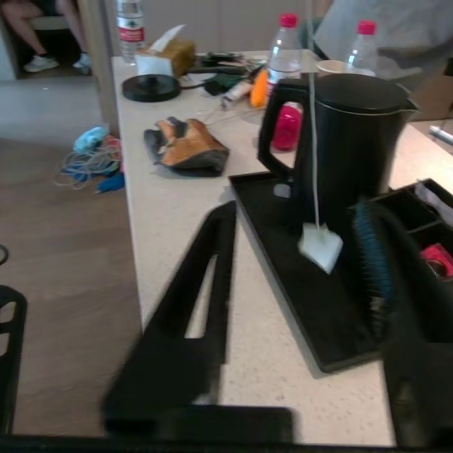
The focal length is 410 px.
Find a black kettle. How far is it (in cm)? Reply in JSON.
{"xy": [367, 107], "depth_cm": 46.5}
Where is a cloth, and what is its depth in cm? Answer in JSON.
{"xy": [425, 27], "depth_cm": 106.9}
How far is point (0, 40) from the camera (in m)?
3.106
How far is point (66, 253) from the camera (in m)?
1.689
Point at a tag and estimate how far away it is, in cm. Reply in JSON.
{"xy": [322, 243], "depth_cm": 51.9}
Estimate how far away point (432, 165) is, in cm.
75.2
